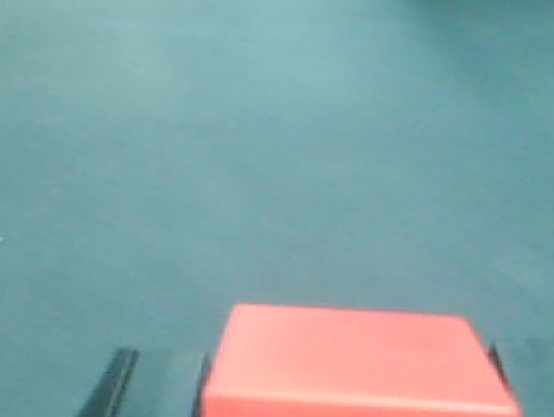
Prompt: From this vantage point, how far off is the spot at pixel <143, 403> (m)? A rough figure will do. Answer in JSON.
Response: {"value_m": 0.09}

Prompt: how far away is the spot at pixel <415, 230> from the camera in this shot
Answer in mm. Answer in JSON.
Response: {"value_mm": 462}

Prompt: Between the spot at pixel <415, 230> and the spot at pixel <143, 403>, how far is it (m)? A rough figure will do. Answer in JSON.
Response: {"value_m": 0.38}

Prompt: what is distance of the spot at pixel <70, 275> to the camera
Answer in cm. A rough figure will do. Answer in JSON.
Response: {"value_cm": 43}

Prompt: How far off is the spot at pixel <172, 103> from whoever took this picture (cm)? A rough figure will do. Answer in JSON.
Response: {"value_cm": 57}

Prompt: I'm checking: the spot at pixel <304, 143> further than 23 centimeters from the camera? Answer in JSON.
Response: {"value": true}

